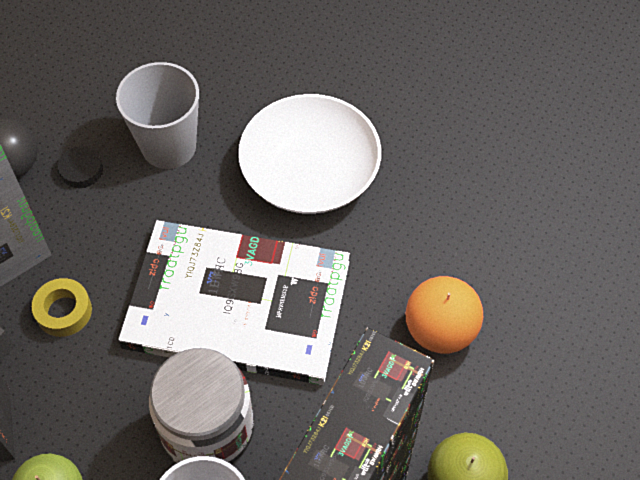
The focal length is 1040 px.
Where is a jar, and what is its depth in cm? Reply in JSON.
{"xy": [201, 406], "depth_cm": 88.5}
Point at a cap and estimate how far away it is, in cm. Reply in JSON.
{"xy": [80, 167], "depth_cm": 110.7}
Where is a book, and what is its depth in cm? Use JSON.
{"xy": [237, 300], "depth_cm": 102.1}
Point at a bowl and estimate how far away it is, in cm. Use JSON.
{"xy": [309, 153], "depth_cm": 112.6}
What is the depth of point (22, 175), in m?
1.096
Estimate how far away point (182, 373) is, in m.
0.900
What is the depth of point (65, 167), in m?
1.107
